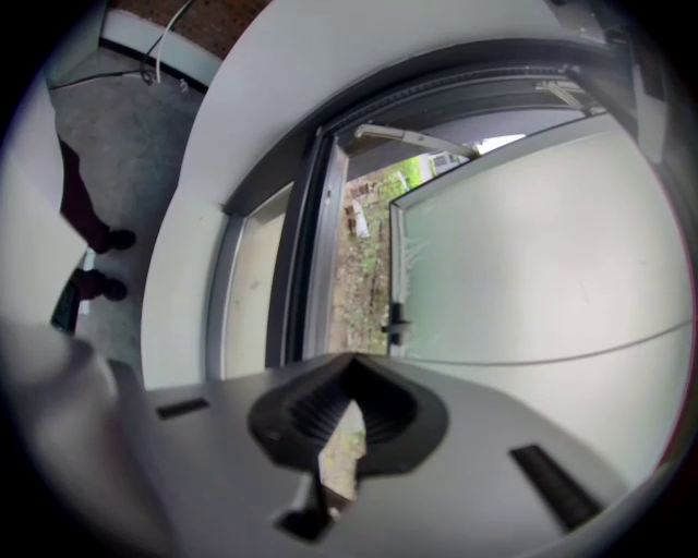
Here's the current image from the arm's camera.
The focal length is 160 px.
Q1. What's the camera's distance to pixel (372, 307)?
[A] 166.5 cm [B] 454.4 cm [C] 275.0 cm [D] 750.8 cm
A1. [A]

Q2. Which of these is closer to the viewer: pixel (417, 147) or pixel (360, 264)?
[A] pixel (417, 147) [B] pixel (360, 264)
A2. [A]

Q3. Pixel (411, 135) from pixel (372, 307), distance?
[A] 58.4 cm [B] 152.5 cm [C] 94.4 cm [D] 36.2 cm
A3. [B]

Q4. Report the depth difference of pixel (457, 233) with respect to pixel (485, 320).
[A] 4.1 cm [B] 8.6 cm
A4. [B]

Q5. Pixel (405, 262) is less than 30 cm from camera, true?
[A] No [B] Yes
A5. [A]

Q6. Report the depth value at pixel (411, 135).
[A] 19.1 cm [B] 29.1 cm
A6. [B]

